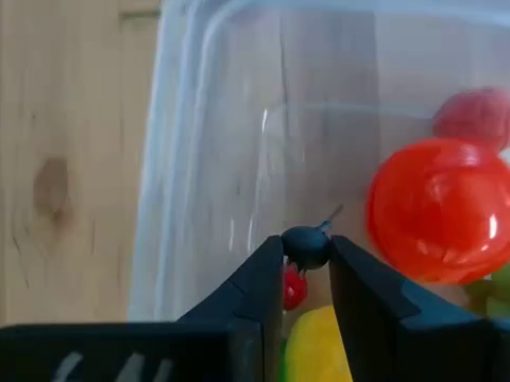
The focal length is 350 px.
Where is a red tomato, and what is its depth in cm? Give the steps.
Location: (448, 210)
Edges: (448, 138), (448, 283)
Size in pixels = 283 - 138 = 145 px
Real size ≈ 4.9 cm
Depth = focal length * real size / size in pixels = 350 * 4.9 / 145 = 11.8 cm
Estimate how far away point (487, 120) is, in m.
0.127
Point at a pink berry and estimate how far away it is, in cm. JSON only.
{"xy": [479, 115], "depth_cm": 12.8}
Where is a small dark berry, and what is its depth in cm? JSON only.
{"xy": [305, 245], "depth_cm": 10.2}
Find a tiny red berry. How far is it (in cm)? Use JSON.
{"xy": [294, 287], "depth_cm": 14.4}
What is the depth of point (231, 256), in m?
0.157
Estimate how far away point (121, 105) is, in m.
0.159
